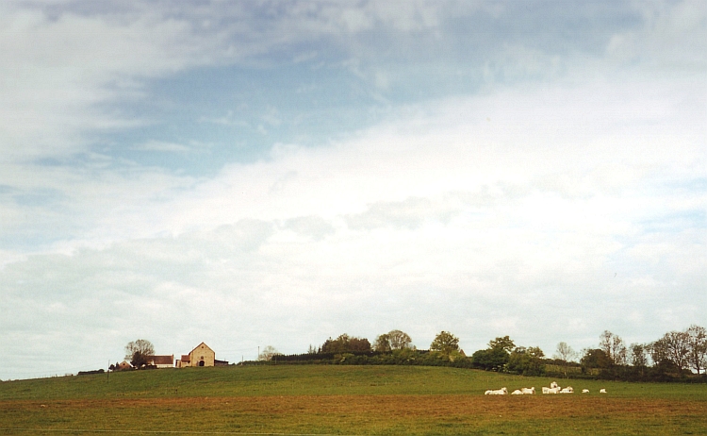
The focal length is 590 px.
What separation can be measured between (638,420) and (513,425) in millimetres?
6874

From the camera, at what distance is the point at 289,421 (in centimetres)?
3372

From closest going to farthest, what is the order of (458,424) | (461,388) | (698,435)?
1. (698,435)
2. (458,424)
3. (461,388)

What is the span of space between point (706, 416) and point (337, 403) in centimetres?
2668

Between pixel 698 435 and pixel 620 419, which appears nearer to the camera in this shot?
pixel 698 435

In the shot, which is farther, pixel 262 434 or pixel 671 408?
pixel 671 408

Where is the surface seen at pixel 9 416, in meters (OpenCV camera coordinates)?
(-24.32, 14.05, 41.59)

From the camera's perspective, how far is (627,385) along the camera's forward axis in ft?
251

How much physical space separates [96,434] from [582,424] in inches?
948

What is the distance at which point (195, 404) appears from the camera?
51031 millimetres

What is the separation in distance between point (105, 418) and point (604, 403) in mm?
35082

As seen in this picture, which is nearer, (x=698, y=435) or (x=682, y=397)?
(x=698, y=435)

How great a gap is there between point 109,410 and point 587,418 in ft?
114

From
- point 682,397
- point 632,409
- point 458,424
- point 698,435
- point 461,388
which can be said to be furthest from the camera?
point 461,388

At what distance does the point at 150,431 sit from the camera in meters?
29.2

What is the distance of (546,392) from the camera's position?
6594 centimetres

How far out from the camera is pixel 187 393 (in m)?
77.4

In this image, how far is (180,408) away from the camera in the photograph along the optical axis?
149 ft

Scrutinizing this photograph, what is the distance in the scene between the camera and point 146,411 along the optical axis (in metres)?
42.4

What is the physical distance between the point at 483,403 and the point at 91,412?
97.7 feet

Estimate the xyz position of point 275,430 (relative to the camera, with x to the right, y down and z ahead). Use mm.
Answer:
(-3879, 10603, 29312)

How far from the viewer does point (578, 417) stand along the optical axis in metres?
33.4

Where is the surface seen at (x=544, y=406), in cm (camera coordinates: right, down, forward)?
(1393, 1372, 4288)
